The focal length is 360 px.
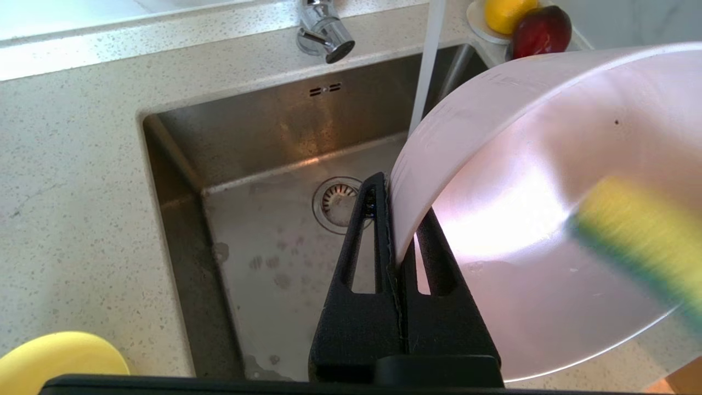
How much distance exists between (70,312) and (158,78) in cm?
28.4

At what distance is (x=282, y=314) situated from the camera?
0.53 m

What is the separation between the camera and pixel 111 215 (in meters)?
0.37

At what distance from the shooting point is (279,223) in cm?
58.7

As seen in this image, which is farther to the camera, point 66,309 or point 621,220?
point 66,309

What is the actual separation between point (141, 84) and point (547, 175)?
466mm

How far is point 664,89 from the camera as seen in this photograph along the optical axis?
0.391 feet

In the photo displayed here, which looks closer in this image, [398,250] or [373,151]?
[398,250]

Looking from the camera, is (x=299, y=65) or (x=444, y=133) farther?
(x=299, y=65)

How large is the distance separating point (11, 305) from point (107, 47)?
310 mm

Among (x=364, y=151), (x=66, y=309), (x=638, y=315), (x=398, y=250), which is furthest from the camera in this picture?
(x=364, y=151)

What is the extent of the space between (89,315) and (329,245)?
1.099 feet

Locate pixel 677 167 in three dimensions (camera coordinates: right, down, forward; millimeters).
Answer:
(128, -13, 139)

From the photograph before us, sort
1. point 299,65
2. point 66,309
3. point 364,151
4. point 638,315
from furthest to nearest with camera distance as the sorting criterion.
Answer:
point 364,151
point 299,65
point 66,309
point 638,315

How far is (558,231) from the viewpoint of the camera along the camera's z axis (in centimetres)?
17.2

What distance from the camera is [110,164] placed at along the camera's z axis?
0.39m

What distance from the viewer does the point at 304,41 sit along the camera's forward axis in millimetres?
447

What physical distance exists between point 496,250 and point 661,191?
0.07 metres

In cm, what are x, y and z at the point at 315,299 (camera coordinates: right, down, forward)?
(-5.6, 15.0, 54.9)

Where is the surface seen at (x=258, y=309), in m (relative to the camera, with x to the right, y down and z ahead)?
(-0.139, 0.159, 0.527)

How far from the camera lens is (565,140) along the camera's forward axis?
0.15 m

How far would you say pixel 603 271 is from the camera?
0.537 ft

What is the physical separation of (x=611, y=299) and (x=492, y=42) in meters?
0.44
